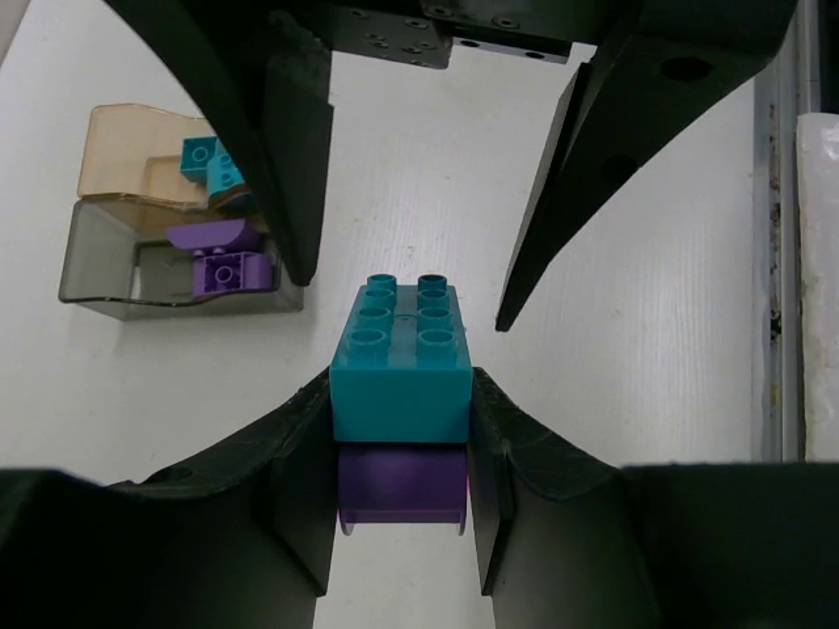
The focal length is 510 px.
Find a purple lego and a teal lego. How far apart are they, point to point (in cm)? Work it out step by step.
Purple lego: at (388, 484), depth: about 12.5 cm
Teal lego: at (400, 370), depth: about 11.3 cm
Difference in the image plane: about 2.9 cm
Depth difference = 12.5 - 11.3 = 1.2 cm
Distance = sqrt(difference in the image plane^2 + depth difference^2) = sqrt(2.9^2 + 1.2^2) = 3.1 cm
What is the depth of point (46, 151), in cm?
46.7
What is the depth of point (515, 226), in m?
0.407
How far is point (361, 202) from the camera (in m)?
0.425
